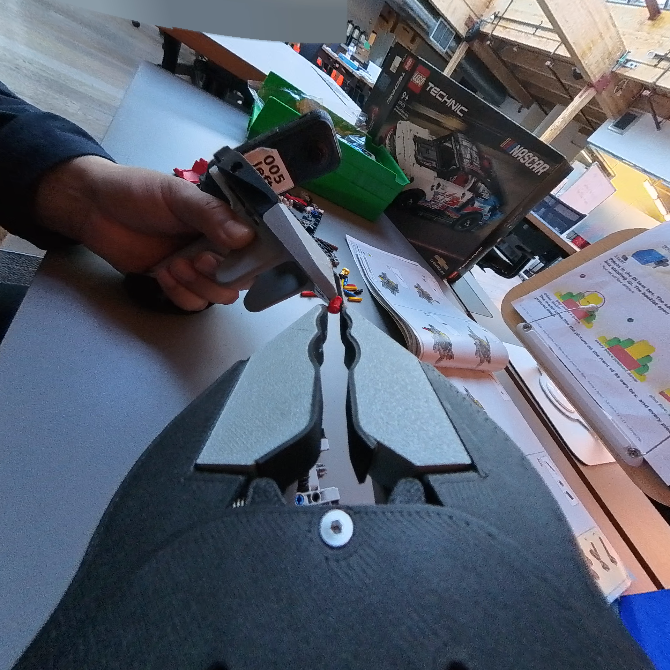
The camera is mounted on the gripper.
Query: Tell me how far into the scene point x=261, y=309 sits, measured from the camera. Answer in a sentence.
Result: The camera's distance to point x=261, y=309 comes out to 19 centimeters.
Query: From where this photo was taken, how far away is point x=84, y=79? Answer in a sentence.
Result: Point x=84, y=79 sits 176 centimeters from the camera.
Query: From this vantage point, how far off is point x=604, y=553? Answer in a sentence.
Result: Point x=604, y=553 has a depth from the camera of 30 centimeters.
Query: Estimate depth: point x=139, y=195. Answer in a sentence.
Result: From the viewpoint of this photo, point x=139, y=195 is 18 centimeters away.
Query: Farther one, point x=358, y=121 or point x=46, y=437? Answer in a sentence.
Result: Between point x=358, y=121 and point x=46, y=437, the more distant from the lens is point x=358, y=121.
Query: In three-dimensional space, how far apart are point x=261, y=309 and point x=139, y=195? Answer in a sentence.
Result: The distance of point x=261, y=309 from point x=139, y=195 is about 10 centimeters.
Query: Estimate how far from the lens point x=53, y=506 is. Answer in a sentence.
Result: Relative to the camera, point x=53, y=506 sits at a depth of 13 centimeters.
